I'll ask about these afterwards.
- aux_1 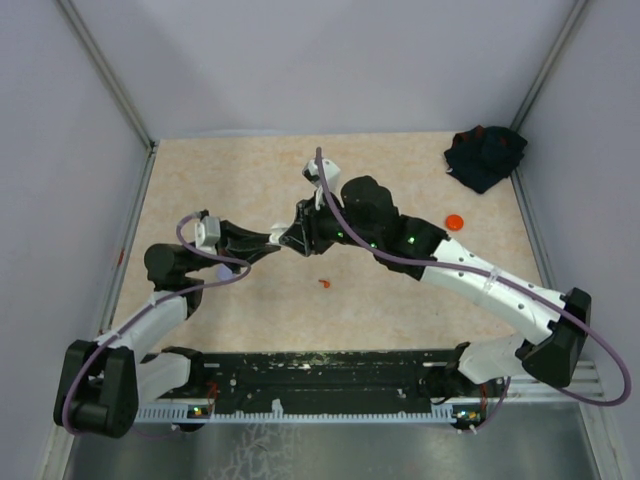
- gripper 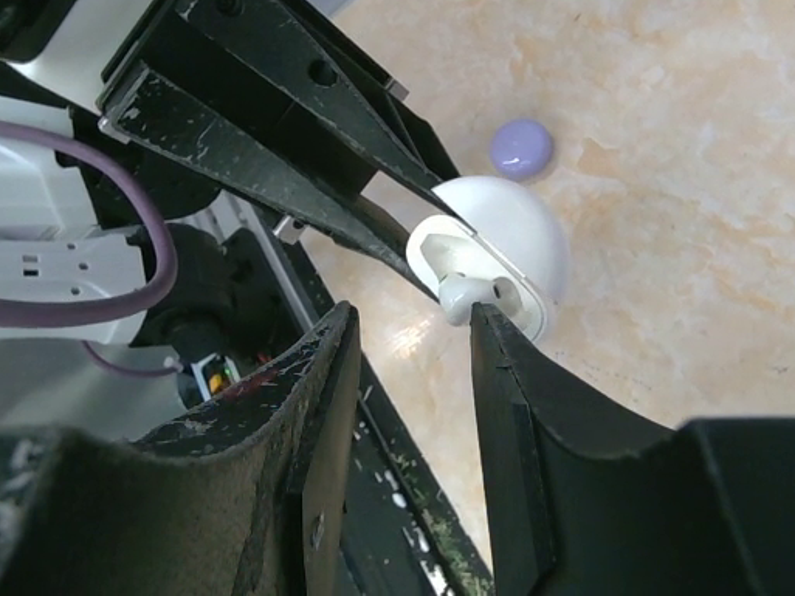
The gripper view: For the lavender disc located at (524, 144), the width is 4.9 centimeters.
